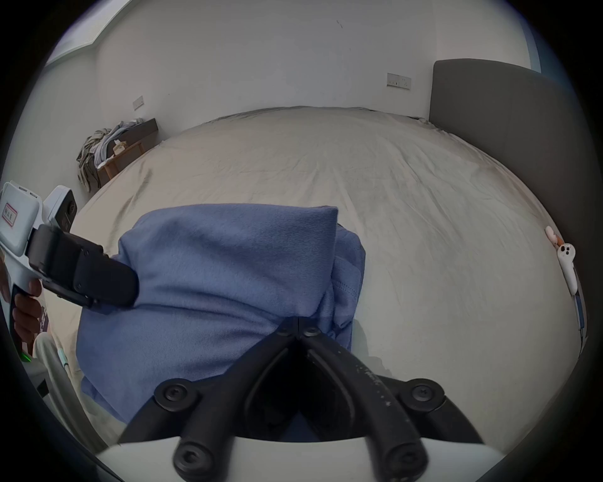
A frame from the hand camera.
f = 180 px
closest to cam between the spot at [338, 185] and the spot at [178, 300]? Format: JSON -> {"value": "spot at [178, 300]"}
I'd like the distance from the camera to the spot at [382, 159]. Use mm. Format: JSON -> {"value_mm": 302}
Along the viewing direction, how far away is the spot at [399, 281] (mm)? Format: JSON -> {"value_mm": 137}
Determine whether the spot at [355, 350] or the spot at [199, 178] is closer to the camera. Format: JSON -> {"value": "spot at [355, 350]"}
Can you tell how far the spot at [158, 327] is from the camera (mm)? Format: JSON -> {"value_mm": 105}
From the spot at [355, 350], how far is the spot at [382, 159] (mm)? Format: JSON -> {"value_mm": 330}
